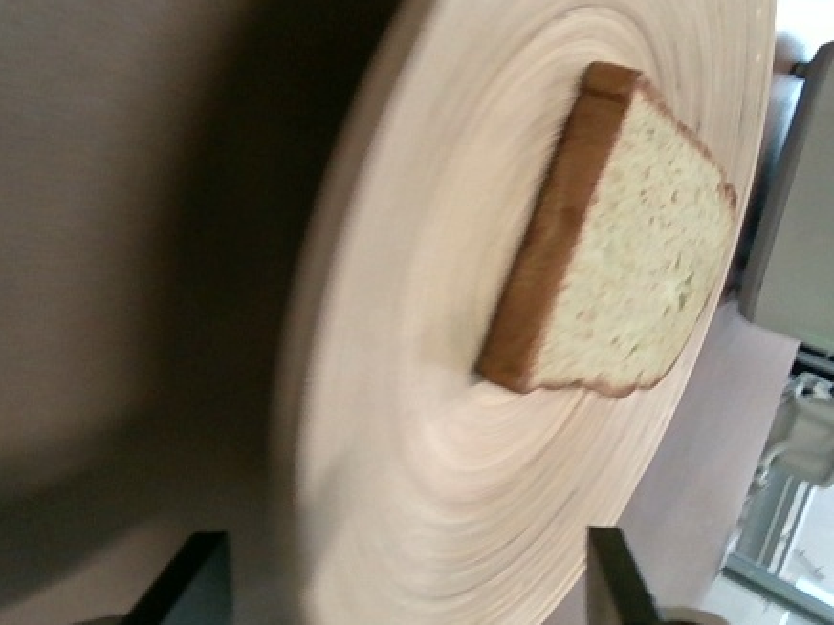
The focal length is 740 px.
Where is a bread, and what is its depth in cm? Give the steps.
Location: (618, 266)
Edges: (574, 384), (674, 117)
Size in the image = √((674 - 574)² + (384 - 117)²) = 285 px
True size ≈ 10.5 cm
Depth = focal length × true size / size in the image = 740 × 10.5 / 285 = 27.3 cm
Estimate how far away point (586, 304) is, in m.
0.261
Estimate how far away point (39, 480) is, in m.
0.141
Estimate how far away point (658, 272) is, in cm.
31.1
